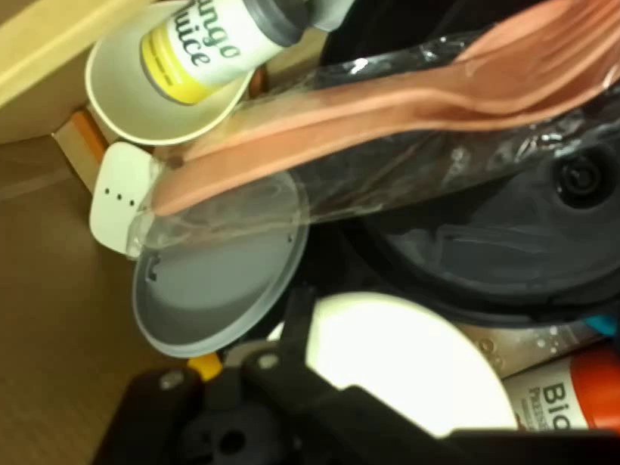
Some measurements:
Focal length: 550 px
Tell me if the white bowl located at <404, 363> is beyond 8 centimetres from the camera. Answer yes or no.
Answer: Yes
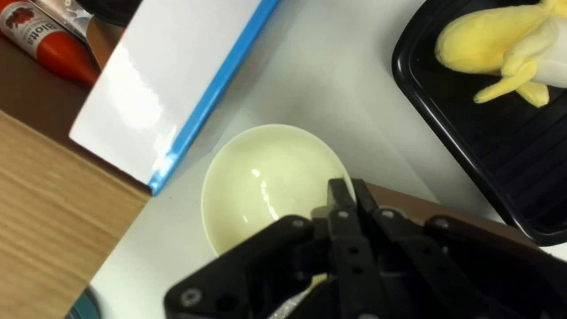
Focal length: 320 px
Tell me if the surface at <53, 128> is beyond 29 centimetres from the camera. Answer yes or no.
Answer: No
